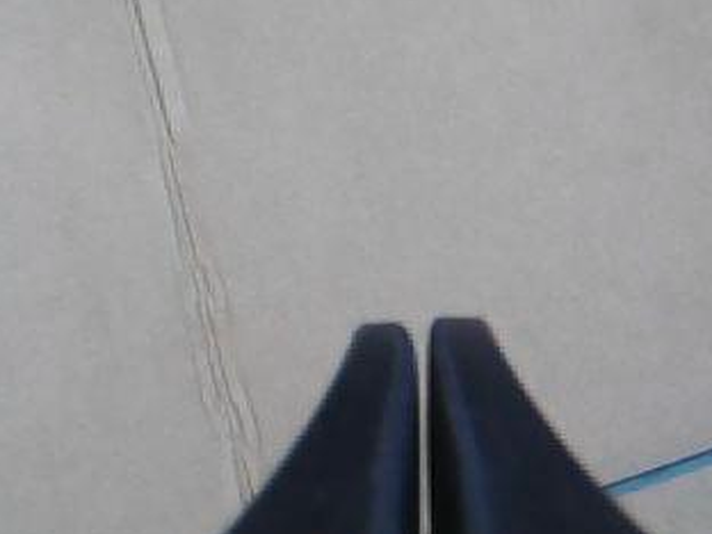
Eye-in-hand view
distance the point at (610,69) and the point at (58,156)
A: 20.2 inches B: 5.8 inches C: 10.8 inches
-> B
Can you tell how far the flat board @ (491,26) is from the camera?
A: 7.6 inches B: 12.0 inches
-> B
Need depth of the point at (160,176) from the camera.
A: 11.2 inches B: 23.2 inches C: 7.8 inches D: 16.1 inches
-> A
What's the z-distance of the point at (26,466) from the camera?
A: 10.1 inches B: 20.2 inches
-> A
